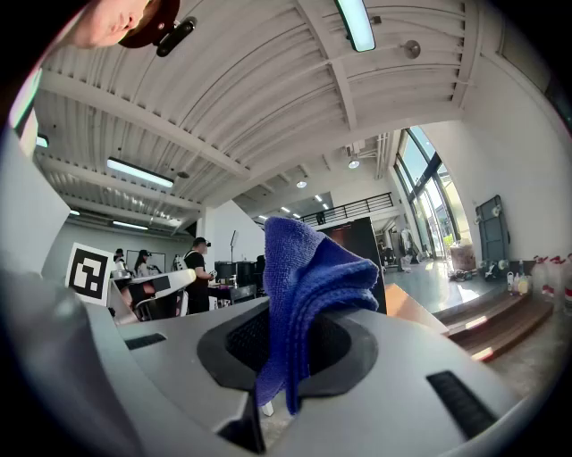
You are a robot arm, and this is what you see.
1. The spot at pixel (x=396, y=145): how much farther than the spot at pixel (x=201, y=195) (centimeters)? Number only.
126
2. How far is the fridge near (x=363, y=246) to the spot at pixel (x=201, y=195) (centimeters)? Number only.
355
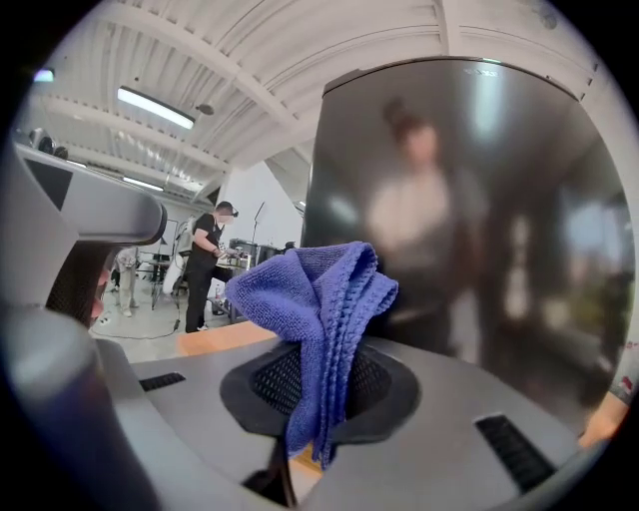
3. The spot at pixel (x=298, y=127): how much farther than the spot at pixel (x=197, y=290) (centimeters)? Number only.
30
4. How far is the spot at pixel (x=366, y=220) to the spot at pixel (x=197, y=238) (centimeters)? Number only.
177
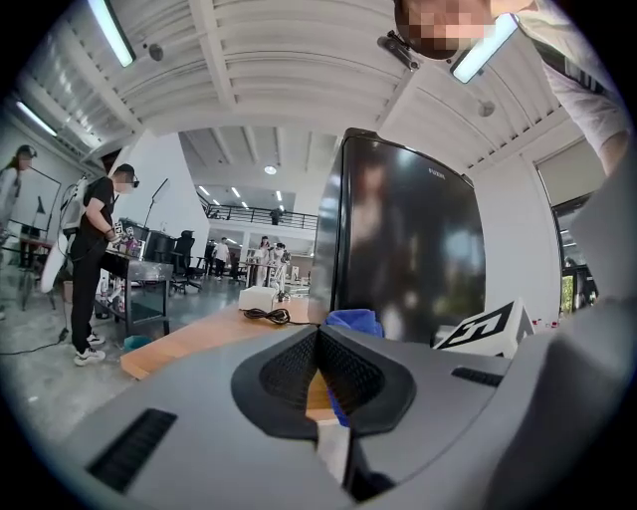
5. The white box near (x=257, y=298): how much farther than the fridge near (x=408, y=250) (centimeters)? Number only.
37
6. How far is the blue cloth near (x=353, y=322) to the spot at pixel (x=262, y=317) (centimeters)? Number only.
44
